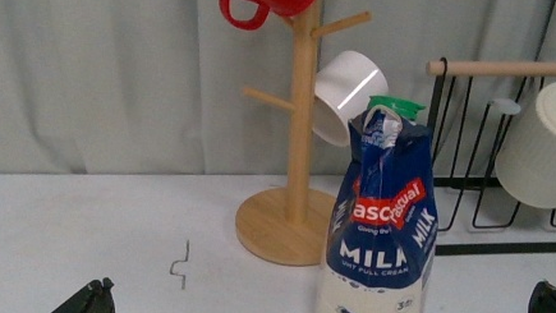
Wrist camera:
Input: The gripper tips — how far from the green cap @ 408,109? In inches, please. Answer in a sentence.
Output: The gap from the gripper tips to the green cap @ 408,109 is around 8.8 in.
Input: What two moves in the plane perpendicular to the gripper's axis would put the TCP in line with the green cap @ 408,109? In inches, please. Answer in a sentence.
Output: The sideways and vertical offset from the gripper's axis to the green cap @ 408,109 is 3.0 in right and 1.8 in down.
